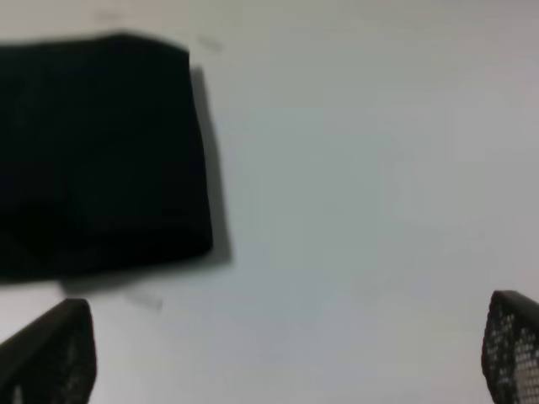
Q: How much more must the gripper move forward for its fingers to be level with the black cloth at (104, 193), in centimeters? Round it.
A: Looks like 29 cm.
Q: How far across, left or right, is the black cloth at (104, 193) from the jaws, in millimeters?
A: 129 mm to the left, more or less.
